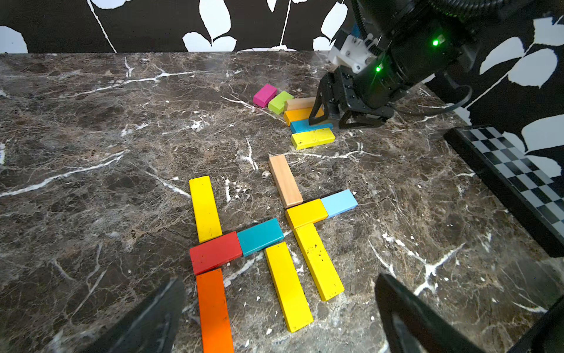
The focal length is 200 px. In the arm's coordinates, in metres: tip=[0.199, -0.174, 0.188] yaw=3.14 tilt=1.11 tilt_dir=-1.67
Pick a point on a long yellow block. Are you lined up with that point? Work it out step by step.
Long yellow block: at (310, 212)
Where the gripper would land, going straight down: (248, 308)
Gap right in the picture ≈ 0.083 m
Gap up in the picture ≈ 0.115 m
Picture right, in the arm's axes = (cos(yaw), sin(yaw)) = (cos(3.14), sin(3.14)) = (-1.000, 0.002)
Picture up, in the arm's axes = (-sin(yaw), cos(yaw)) = (-0.002, -1.000)
Move = gap right × picture right + gap up × picture up = 0.083 × (-1.000, 0.002) + 0.115 × (-0.002, -1.000) = (-0.083, -0.115) m
Target = tip + move = (0.199, -0.174) + (-0.083, -0.115) = (0.116, -0.289) m
Length of the move = √((-0.083)² + (-0.115)²) = 0.142 m
Lined up (within 0.02 m)? 0.142 ≥ 0.02, so no
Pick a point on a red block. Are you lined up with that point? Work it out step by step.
Red block: at (214, 253)
Where the gripper would land, going straight down: (248, 308)
Gap right in the picture ≈ -0.048 m
Gap up in the picture ≈ 0.054 m
Picture right, in the arm's axes = (cos(yaw), sin(yaw)) = (cos(3.14), sin(3.14)) = (-1.000, 0.002)
Picture up, in the arm's axes = (-sin(yaw), cos(yaw)) = (-0.002, -1.000)
Move = gap right × picture right + gap up × picture up = -0.048 × (-1.000, 0.002) + 0.054 × (-0.002, -1.000) = (0.048, -0.054) m
Target = tip + move = (0.199, -0.174) + (0.048, -0.054) = (0.247, -0.228) m
Length of the move = √(0.048² + (-0.054)²) = 0.072 m
Lined up (within 0.02 m)? 0.072 ≥ 0.02, so no
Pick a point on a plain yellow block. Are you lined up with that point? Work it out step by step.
Plain yellow block: at (208, 226)
Where the gripper would land, going straight down: (248, 308)
Gap right in the picture ≈ -0.061 m
Gap up in the picture ≈ 0.086 m
Picture right, in the arm's axes = (cos(yaw), sin(yaw)) = (cos(3.14), sin(3.14)) = (-1.000, 0.002)
Picture up, in the arm's axes = (-sin(yaw), cos(yaw)) = (-0.002, -1.000)
Move = gap right × picture right + gap up × picture up = -0.061 × (-1.000, 0.002) + 0.086 × (-0.002, -1.000) = (0.061, -0.086) m
Target = tip + move = (0.199, -0.174) + (0.061, -0.086) = (0.260, -0.260) m
Length of the move = √(0.061² + (-0.086)²) = 0.105 m
Lined up (within 0.02 m)? 0.105 ≥ 0.02, so no
